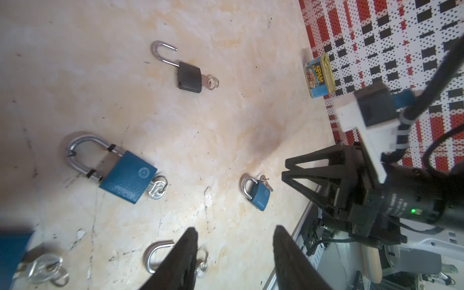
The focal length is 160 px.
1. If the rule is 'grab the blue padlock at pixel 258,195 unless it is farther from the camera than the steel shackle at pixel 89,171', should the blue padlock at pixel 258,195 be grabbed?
no
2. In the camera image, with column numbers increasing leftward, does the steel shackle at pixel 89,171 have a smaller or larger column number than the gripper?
larger
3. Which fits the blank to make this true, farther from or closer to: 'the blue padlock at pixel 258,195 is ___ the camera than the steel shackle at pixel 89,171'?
farther from
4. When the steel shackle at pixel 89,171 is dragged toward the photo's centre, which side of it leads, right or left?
right
